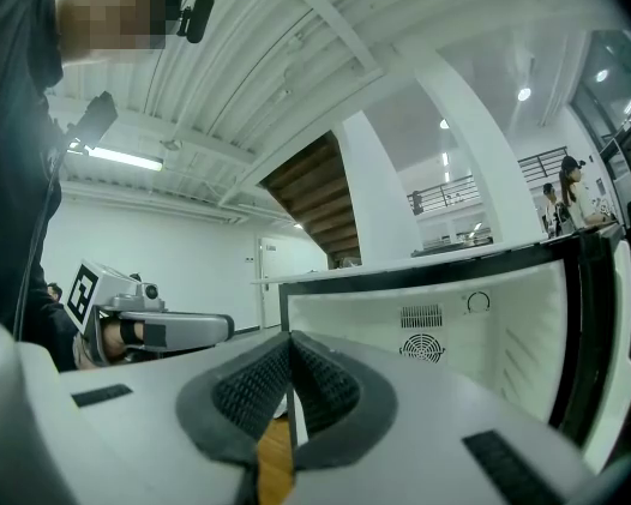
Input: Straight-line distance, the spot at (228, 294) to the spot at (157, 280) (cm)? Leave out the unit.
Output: 126
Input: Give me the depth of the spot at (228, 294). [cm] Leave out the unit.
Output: 306
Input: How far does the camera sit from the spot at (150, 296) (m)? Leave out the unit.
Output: 0.16
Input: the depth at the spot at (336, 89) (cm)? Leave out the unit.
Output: 123
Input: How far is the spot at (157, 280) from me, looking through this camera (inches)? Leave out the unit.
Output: 87
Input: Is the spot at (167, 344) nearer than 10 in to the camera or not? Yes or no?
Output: yes
